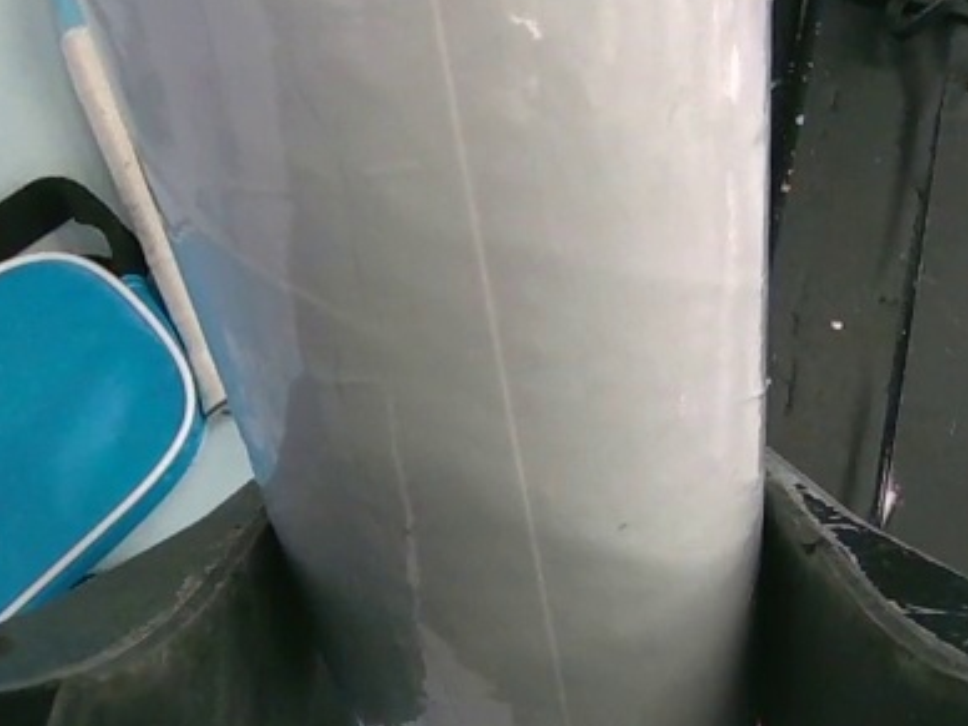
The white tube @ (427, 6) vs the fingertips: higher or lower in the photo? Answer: The white tube @ (427, 6) is higher in the photo.
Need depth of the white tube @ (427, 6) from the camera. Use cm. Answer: 7.0 cm or so.
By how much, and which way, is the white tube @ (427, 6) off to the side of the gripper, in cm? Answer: It comes to 0.7 cm left.
